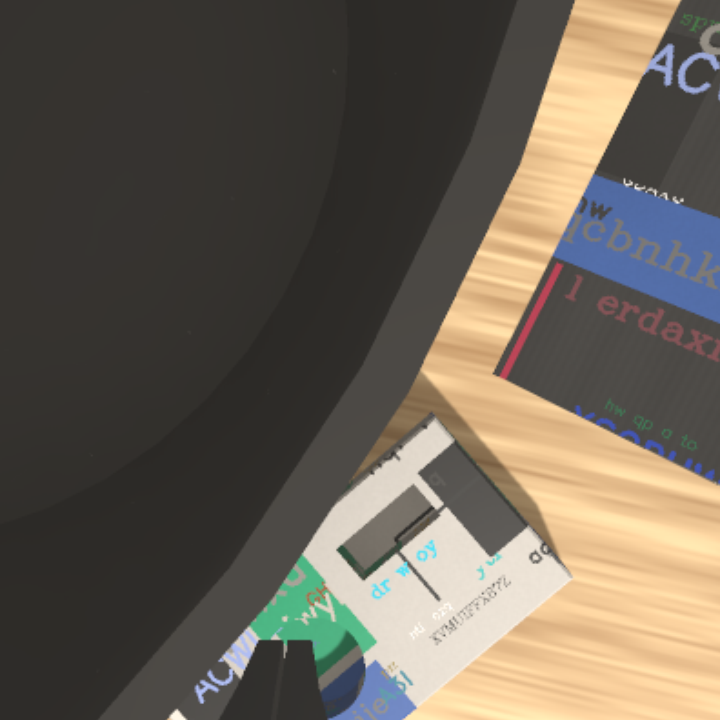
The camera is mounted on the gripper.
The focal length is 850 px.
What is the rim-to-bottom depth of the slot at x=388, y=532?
Around 7 millimetres.
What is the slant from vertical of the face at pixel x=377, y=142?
Around 26°.
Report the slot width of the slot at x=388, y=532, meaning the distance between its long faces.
Around 7 millimetres.
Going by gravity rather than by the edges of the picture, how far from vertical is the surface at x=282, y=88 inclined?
Around 90°.
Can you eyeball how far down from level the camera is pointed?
Around 87°.
